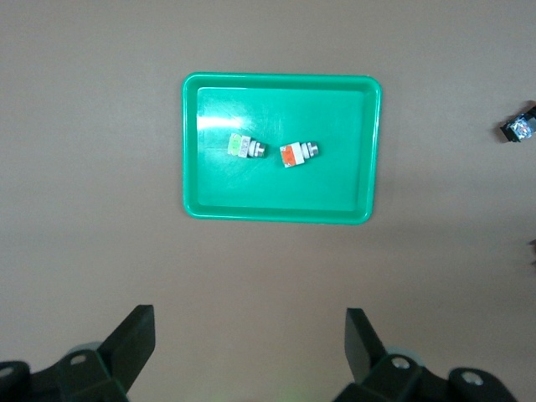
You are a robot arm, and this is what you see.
Q1. how wide the green tray is (centimeters)?
A1. 33.7 centimeters

